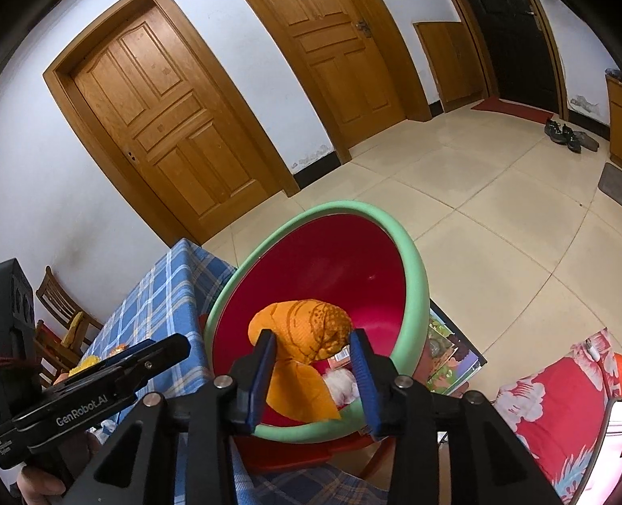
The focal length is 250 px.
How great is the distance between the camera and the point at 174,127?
136.0 centimetres

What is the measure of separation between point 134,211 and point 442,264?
1.752 metres

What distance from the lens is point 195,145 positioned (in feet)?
4.870

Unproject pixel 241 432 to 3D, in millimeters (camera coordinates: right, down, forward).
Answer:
(-23, 57, 61)

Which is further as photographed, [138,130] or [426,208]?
[138,130]

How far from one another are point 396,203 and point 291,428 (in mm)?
1143

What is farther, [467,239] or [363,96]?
[363,96]

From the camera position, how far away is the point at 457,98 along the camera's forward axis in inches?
66.60

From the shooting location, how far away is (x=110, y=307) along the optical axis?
1513 mm

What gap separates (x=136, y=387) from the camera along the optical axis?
94mm

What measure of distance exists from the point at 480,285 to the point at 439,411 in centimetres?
77.8

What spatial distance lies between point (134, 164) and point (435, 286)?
6.374 feet

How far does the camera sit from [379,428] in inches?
2.33

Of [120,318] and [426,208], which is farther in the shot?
[426,208]

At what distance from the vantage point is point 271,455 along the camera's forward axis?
18.9 centimetres

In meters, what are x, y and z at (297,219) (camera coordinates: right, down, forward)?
(-0.016, -0.040, 0.297)

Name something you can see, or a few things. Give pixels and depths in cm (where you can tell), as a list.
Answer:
- red floral cushion (560,400)
- orange knotted bag (307,328): 12.1 cm

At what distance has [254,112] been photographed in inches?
52.09
